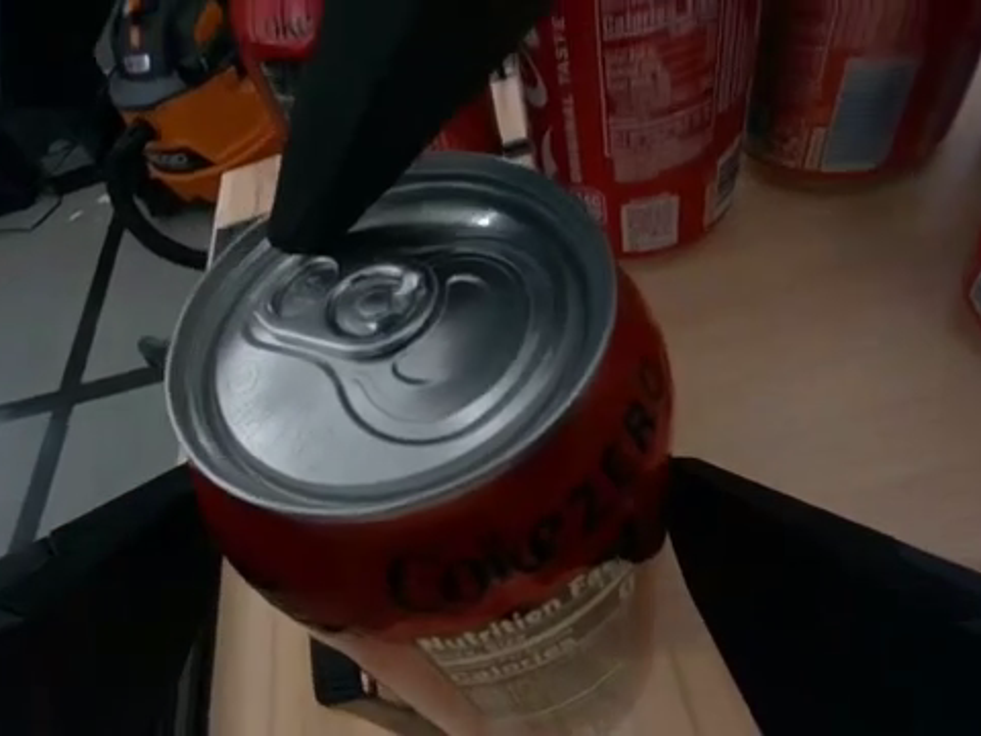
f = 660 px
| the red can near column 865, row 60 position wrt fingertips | right 4.7 in / up 2.9 in / forward 4.0 in |
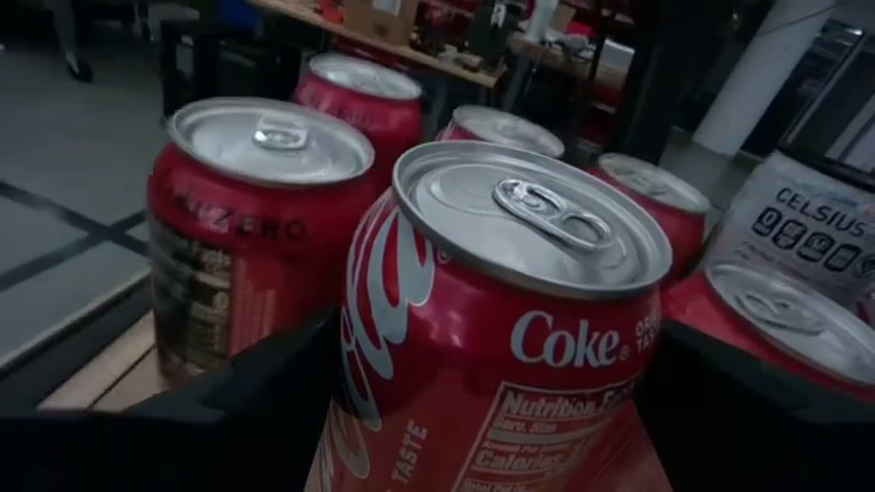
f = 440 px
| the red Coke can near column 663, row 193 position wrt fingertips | right 3.6 in / up 0.4 in / forward 4.0 in |
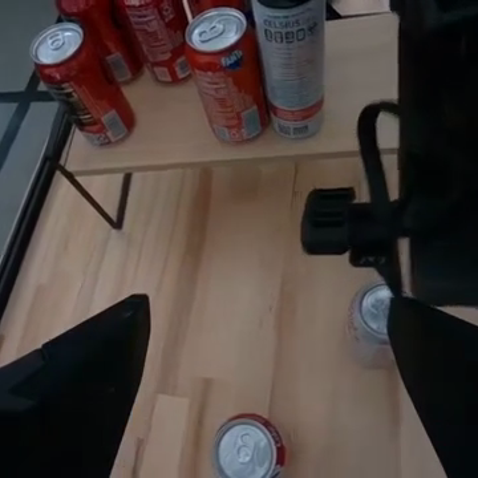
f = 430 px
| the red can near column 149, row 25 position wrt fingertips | left 3.9 in / up 4.6 in / forward 15.7 in |
